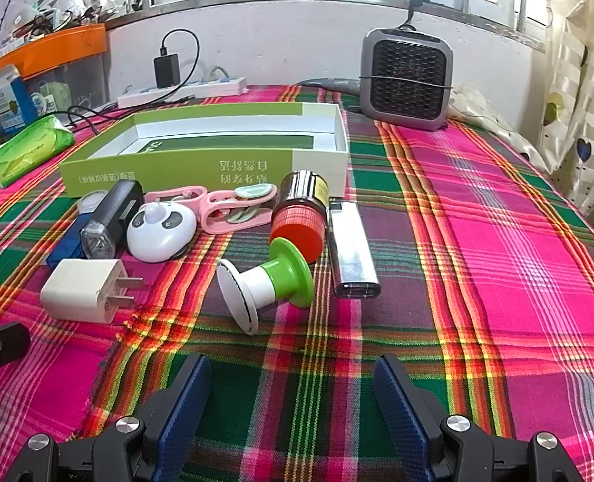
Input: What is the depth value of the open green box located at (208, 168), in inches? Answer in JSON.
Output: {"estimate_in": 8.7}
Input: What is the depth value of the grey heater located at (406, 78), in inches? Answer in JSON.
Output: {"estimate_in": 14.0}
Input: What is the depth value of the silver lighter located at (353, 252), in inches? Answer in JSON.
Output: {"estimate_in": 6.7}
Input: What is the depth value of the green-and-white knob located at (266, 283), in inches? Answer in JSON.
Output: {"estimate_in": 5.0}
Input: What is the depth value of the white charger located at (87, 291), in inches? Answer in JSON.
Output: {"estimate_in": 5.0}
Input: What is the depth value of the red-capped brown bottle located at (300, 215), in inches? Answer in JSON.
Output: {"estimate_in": 6.3}
